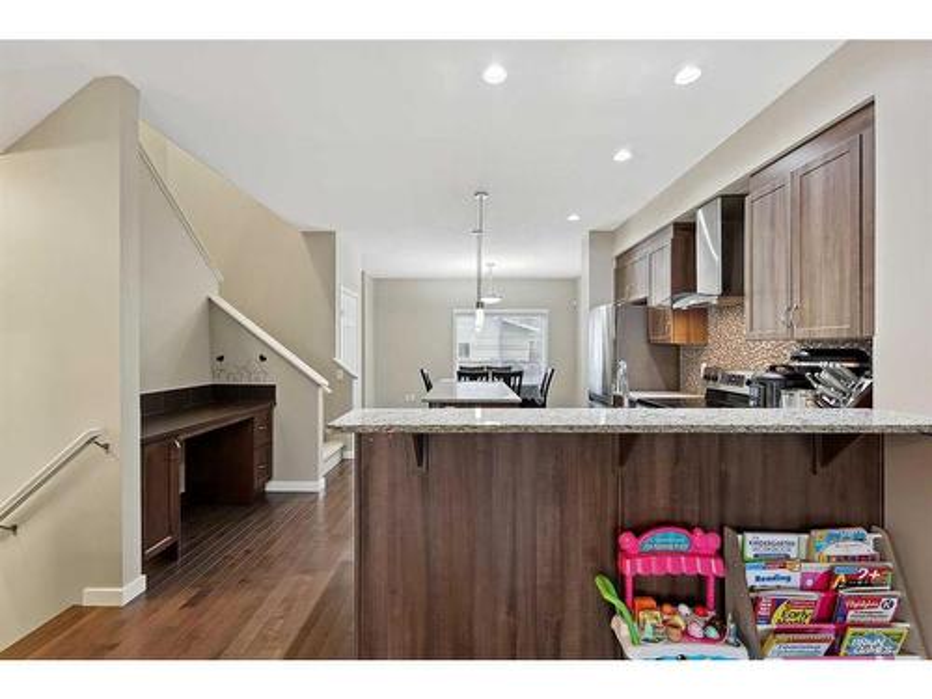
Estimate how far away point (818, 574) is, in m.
1.801
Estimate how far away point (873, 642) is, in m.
1.749
